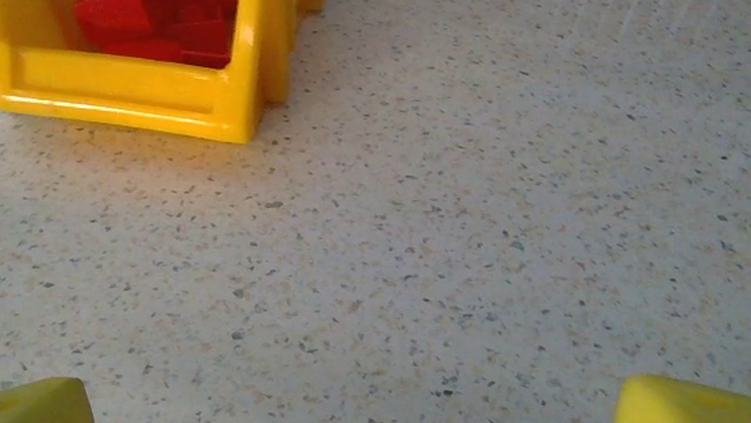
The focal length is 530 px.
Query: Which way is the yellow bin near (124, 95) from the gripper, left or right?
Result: Left, judging by the image.
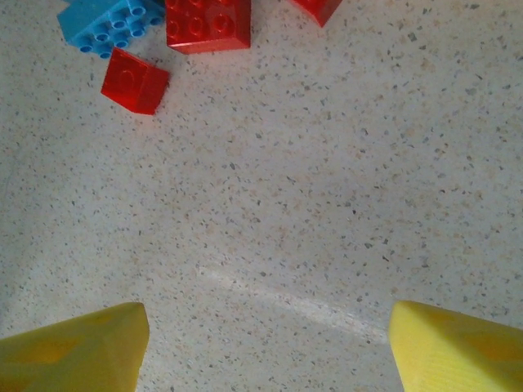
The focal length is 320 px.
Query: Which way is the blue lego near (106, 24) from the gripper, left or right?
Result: Left, judging by the image.
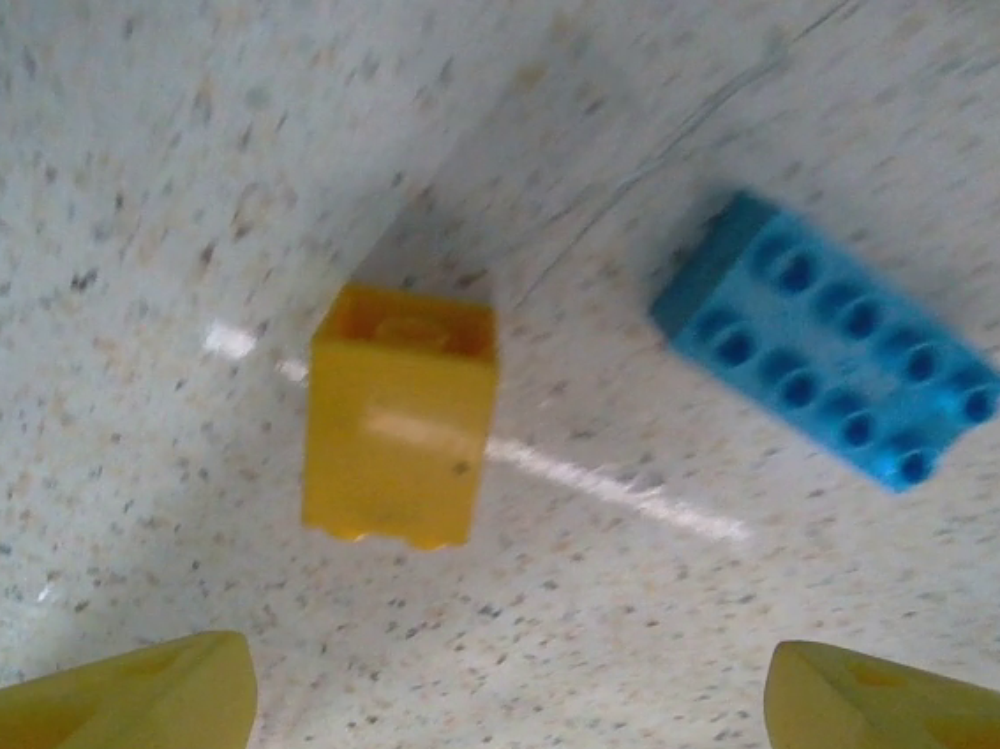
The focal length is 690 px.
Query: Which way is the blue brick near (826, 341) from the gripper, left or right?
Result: Right, judging by the image.
